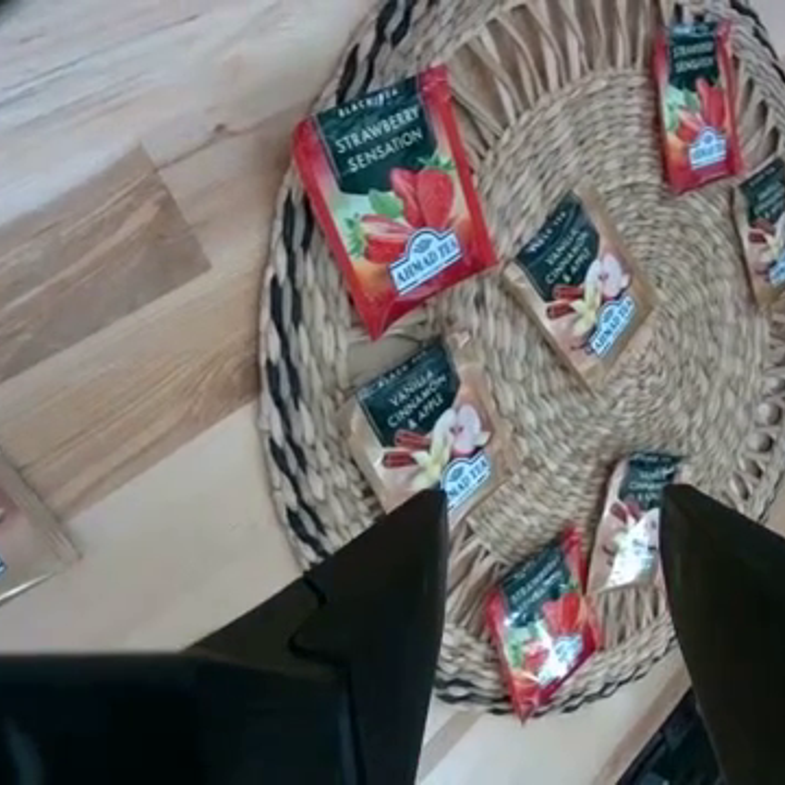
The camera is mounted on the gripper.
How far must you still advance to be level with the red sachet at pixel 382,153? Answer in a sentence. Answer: The along-axis distance from the fingertips to the red sachet at pixel 382,153 works out to 6.0in.
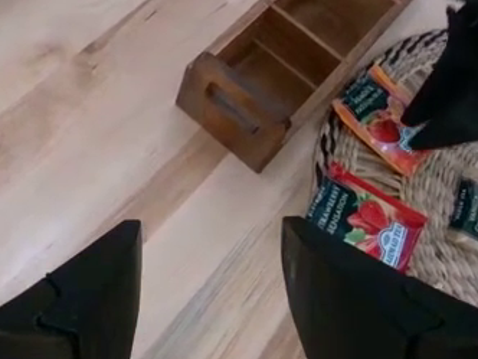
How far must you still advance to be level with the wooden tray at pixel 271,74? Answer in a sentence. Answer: The along-axis distance from the fingertips to the wooden tray at pixel 271,74 works out to 10.0in.
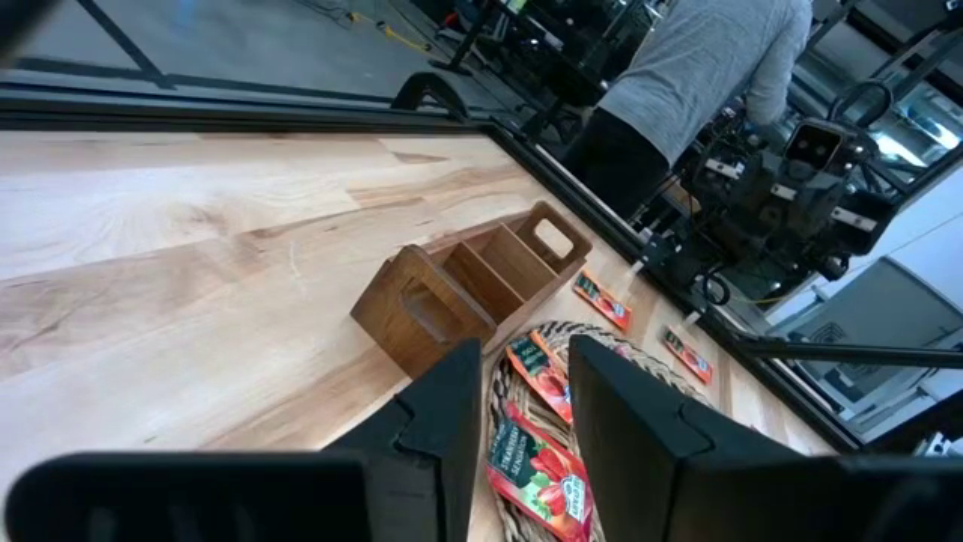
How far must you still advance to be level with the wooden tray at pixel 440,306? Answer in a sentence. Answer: The along-axis distance from the fingertips to the wooden tray at pixel 440,306 works out to 6.3in.
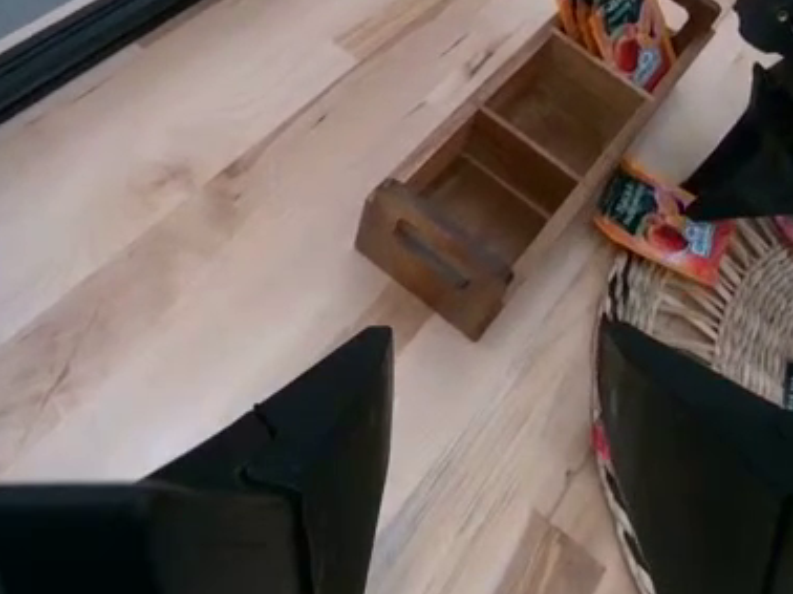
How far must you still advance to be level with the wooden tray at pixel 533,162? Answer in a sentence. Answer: The along-axis distance from the fingertips to the wooden tray at pixel 533,162 works out to 9.6in.
